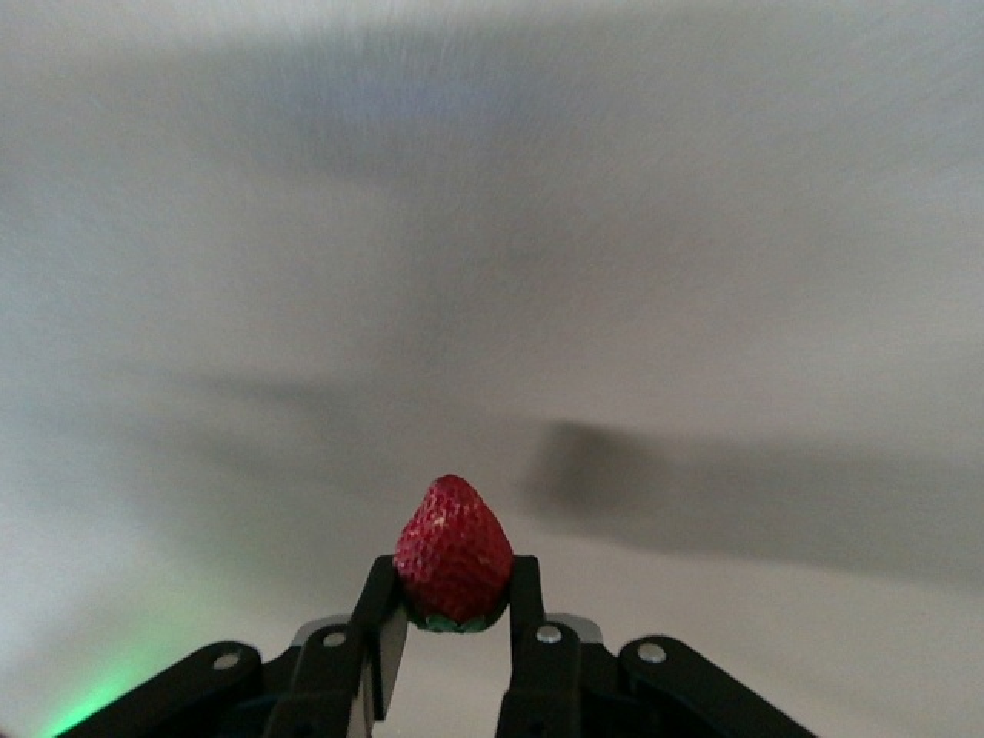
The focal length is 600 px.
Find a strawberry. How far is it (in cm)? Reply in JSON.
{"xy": [452, 560], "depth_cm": 14.2}
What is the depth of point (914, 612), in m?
0.164
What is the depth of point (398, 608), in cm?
14.9
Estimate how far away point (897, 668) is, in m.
0.175
